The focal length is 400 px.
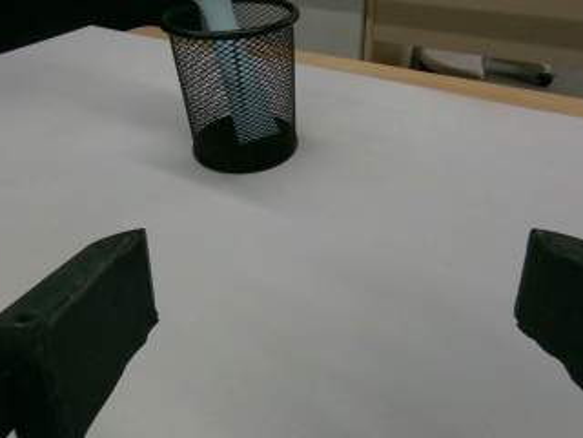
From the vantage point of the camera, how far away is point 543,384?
0.16 m

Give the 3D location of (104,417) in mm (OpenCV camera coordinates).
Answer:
(-75, 80, 160)

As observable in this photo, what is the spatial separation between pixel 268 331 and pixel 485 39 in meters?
1.39

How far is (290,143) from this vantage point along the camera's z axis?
0.974ft

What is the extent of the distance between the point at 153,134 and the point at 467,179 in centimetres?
25.1

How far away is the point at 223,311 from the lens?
197 mm

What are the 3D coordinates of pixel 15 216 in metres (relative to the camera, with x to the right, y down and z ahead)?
(-0.180, -0.002, 0.260)

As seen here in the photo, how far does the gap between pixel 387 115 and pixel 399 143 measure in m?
0.05

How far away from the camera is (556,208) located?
0.24m

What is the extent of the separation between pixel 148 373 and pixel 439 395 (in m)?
0.12

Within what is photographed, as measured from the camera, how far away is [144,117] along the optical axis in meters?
0.36

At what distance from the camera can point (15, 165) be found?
1.009 ft

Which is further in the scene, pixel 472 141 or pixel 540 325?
pixel 472 141

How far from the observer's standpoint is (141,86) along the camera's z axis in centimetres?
41.7

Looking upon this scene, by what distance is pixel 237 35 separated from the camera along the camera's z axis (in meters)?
0.22

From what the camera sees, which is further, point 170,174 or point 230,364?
point 170,174

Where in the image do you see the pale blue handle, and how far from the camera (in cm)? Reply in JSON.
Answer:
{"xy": [232, 86], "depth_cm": 24.6}

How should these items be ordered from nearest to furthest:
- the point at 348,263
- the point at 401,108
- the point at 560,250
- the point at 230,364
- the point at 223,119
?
the point at 560,250 → the point at 230,364 → the point at 348,263 → the point at 223,119 → the point at 401,108
